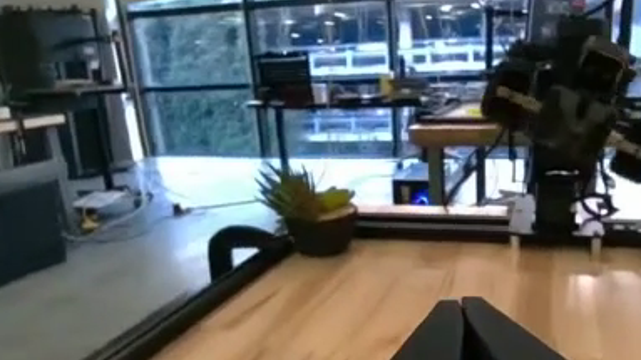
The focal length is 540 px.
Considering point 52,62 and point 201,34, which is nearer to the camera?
point 52,62

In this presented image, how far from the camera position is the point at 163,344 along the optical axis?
0.54 meters

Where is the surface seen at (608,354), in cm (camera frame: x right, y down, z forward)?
(24.8, 15.0, 42.6)

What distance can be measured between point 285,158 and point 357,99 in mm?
1105

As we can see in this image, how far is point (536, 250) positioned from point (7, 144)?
4055 millimetres

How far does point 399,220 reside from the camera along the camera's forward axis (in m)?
0.82

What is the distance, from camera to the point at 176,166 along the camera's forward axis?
5.29 meters

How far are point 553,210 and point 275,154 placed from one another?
14.232 ft

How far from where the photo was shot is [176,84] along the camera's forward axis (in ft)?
17.61

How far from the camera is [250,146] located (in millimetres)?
5163

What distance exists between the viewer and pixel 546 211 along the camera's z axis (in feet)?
2.29

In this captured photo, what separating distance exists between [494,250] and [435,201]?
1435 mm

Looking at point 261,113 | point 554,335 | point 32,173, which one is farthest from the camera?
point 261,113

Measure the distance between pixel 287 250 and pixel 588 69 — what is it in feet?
1.46

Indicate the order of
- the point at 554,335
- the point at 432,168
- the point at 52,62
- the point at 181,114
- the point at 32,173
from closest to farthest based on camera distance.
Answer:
the point at 554,335, the point at 432,168, the point at 32,173, the point at 52,62, the point at 181,114

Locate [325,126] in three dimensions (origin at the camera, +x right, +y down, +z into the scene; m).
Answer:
(0.059, -0.438, 4.621)

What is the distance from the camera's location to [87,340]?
7.968 feet

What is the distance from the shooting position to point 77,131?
14.327 feet

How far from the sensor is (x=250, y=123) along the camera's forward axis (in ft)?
16.77

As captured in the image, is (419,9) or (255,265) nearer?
(255,265)

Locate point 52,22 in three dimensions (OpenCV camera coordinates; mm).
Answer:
(-1840, -1084, 4221)

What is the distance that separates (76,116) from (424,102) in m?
2.58

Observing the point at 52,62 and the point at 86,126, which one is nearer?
the point at 52,62
